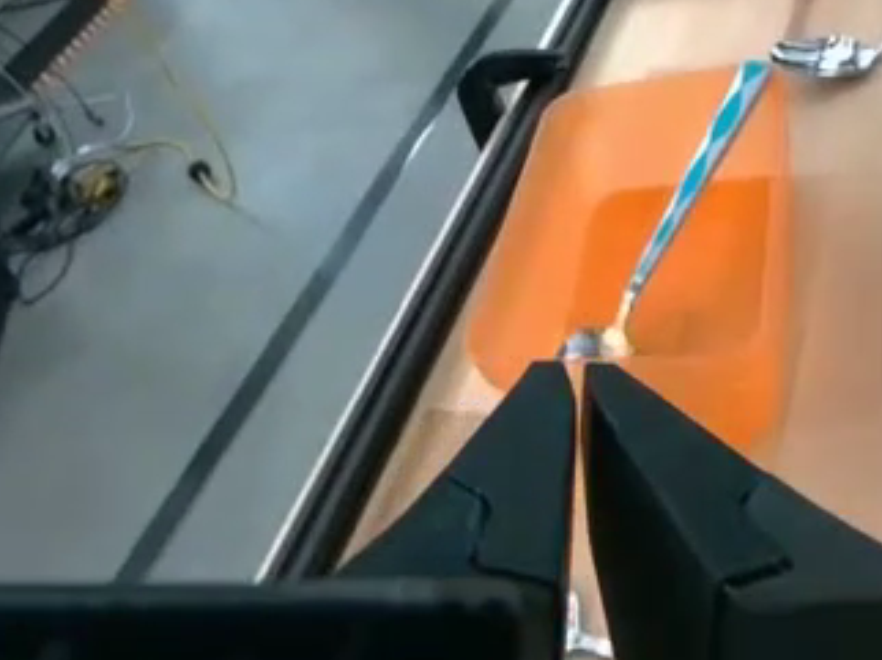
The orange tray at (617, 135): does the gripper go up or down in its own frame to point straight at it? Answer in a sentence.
To aim directly at the orange tray at (617, 135), the end effector must shift, in its own frame, down.
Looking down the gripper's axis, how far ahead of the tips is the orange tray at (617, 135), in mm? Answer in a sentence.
The axial distance from the jaws to the orange tray at (617, 135) is 385 mm.
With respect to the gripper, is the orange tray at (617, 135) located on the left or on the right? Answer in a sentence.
The orange tray at (617, 135) is positioned to the gripper's right.
